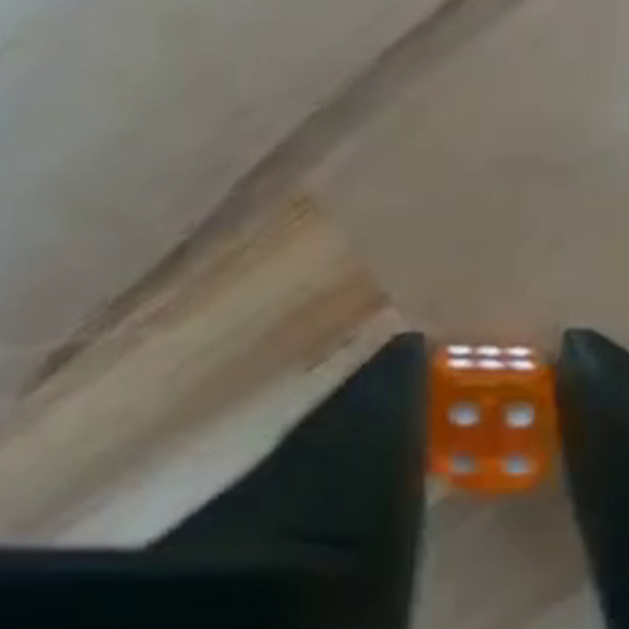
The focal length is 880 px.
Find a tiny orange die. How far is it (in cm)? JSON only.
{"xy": [489, 422], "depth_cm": 10.0}
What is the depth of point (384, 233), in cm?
10.7
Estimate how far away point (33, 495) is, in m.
0.12
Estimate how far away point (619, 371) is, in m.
0.09
